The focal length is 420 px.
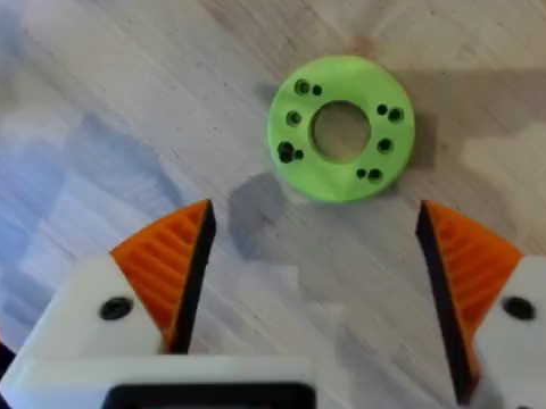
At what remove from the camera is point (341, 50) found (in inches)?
9.92

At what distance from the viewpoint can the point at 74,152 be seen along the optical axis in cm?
30.6

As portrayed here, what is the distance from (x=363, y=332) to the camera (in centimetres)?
29.9

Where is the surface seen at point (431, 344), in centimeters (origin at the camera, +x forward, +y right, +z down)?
(29.2, 11.4, 10.1)

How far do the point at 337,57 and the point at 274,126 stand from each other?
0.180ft

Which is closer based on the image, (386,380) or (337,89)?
(337,89)

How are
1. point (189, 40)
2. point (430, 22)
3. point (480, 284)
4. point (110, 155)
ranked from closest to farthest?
point (480, 284), point (430, 22), point (189, 40), point (110, 155)

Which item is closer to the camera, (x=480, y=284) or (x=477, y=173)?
(x=480, y=284)

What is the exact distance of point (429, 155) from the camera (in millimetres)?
258

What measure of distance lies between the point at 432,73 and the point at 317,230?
0.410 feet

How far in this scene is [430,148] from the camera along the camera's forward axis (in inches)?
10.10

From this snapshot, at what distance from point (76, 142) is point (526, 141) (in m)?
0.30

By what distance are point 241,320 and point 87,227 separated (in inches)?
5.24

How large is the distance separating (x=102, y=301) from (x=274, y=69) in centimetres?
17.2

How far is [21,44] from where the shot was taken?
292 millimetres

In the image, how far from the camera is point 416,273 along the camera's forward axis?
280 mm

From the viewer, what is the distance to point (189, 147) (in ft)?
0.94

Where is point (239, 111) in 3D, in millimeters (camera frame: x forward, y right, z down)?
(275, -22, -61)

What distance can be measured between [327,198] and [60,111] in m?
0.19

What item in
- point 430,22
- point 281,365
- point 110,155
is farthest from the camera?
point 110,155

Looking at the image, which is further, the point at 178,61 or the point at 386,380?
the point at 386,380

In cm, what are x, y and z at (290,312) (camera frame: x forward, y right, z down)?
(30.7, 1.3, 8.0)

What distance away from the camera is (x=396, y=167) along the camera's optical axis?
24.5 cm
